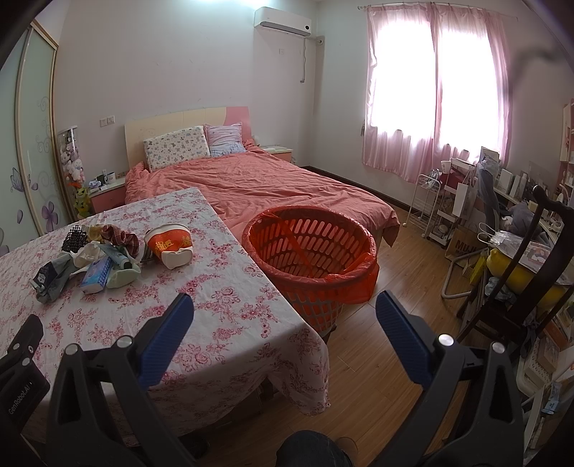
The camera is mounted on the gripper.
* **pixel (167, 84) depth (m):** 1.73
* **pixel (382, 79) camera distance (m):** 1.96
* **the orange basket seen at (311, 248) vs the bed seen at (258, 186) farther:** bed
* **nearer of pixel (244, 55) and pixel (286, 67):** pixel (244, 55)
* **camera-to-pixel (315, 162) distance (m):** 3.32
